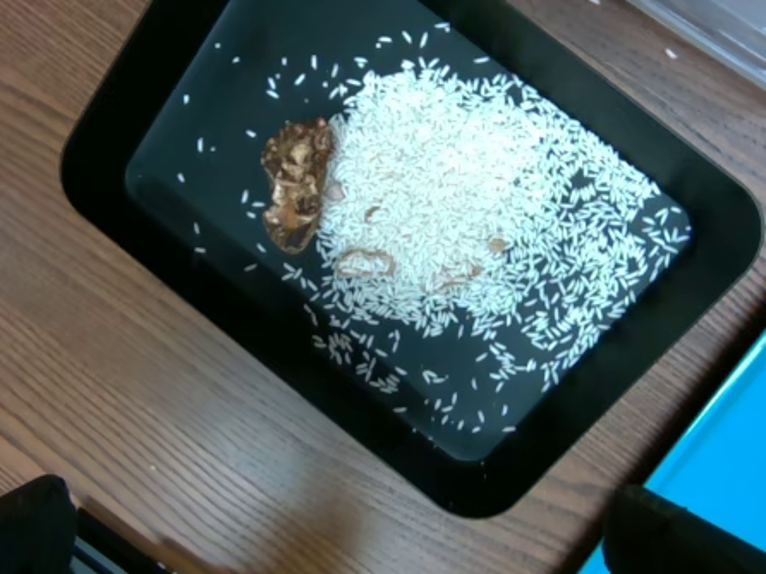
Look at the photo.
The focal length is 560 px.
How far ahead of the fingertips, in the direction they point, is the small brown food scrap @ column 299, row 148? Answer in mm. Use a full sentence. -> The along-axis distance from the fingertips to the small brown food scrap @ column 299, row 148 works out to 190 mm.
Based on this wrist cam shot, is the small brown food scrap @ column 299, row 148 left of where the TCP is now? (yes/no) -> yes
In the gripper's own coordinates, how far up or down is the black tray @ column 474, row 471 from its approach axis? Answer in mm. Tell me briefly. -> Move the gripper 130 mm down.
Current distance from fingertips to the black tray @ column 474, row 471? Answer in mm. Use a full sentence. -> The black tray @ column 474, row 471 sits 212 mm from the gripper's fingertips.
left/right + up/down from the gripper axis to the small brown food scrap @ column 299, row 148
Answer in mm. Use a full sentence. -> It's 19 mm left and 27 mm up in the gripper's frame.
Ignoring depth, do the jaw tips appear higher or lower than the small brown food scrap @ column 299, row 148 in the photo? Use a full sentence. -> In the photo, the jaw tips appear lower than the small brown food scrap @ column 299, row 148.
